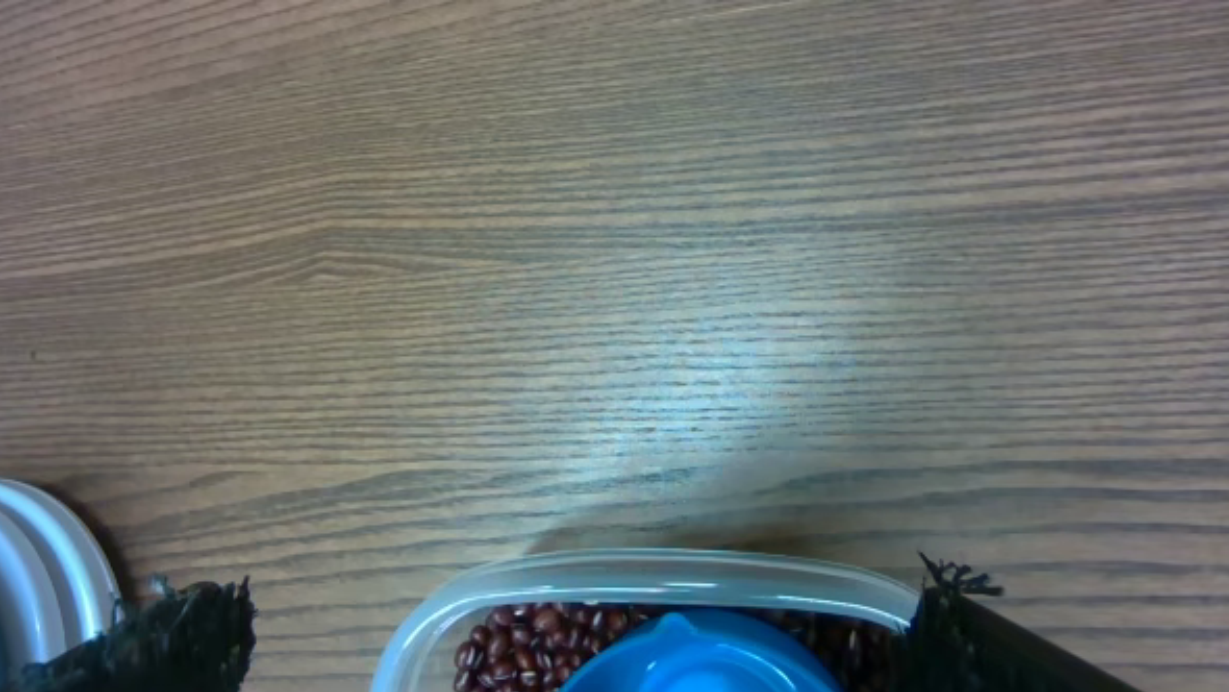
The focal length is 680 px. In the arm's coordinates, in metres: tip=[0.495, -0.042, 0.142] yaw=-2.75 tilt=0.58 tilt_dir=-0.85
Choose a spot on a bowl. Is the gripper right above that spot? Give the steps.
Bowl: at (642, 576)
Where the gripper would land: (648, 548)
Offset right in the image: about 0.000 m
Offset up in the image: about -0.006 m
Image right, in the arm's axes = (cos(yaw), sin(yaw)) = (cos(-2.75), sin(-2.75)) = (-0.924, -0.382)
Image up, in the arm's axes = (-sin(yaw), cos(yaw)) = (0.382, -0.924)
Move = offset right * image right + offset up * image up = 0.000 * (-0.924, -0.382) + (-0.006) * (0.382, -0.924) = (-0.002, 0.006) m
Goal = tip + move = (0.495, -0.042) + (-0.002, 0.006) = (0.493, -0.036) m
Length of the move = sqrt((-0.002)^2 + 0.006^2) = 0.006 m
Lined up (within 0.02 m)? 0.006 < 0.02, so yes
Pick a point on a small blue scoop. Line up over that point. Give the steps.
Small blue scoop: at (736, 690)
Where the gripper would land: (648, 548)
Offset right in the image: about 0.021 m
Offset up in the image: about -0.035 m
Image right, in the arm's axes = (cos(yaw), sin(yaw)) = (cos(-2.75), sin(-2.75)) = (-0.924, -0.382)
Image up, in the arm's axes = (-sin(yaw), cos(yaw)) = (0.382, -0.924)
Move = offset right * image right + offset up * image up = 0.021 * (-0.924, -0.382) + (-0.035) * (0.382, -0.924) = (-0.033, 0.024) m
Goal = tip + move = (0.495, -0.042) + (-0.033, 0.024) = (0.462, -0.018) m
Length of the move = sqrt((-0.033)^2 + 0.024^2) = 0.041 m
Lined up before moving (within 0.02 m)? 0.041 >= 0.02, so no
